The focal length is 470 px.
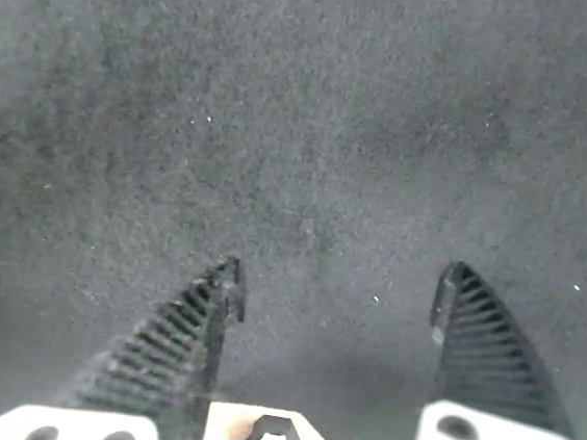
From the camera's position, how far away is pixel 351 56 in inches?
6.00

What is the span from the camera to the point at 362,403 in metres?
0.212

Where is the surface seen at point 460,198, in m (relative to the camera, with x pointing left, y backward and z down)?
(-0.060, -0.173, -0.008)

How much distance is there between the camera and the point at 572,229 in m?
0.178

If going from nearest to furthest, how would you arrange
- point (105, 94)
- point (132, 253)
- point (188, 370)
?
point (188, 370), point (105, 94), point (132, 253)

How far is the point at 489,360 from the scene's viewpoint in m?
0.092

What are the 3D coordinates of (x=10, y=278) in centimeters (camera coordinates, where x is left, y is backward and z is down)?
(11.2, -18.5, 2.3)

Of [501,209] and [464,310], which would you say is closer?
[464,310]

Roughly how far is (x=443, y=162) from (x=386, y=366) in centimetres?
9.1

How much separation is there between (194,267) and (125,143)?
0.054 meters

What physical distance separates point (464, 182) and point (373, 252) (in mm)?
41

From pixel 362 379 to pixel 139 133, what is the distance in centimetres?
13.6

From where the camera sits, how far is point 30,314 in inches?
7.55

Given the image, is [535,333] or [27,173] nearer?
[27,173]

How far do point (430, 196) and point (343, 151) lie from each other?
0.118ft

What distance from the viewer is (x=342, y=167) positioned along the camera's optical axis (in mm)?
168

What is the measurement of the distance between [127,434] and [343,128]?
0.117m

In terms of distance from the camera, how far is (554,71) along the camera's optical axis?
0.155 meters

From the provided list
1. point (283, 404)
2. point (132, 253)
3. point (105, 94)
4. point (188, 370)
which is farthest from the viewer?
point (283, 404)

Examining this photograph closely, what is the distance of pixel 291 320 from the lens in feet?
0.637

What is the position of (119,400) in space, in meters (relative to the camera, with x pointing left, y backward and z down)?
(0.031, -0.084, 0.032)

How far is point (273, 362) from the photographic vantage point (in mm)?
203
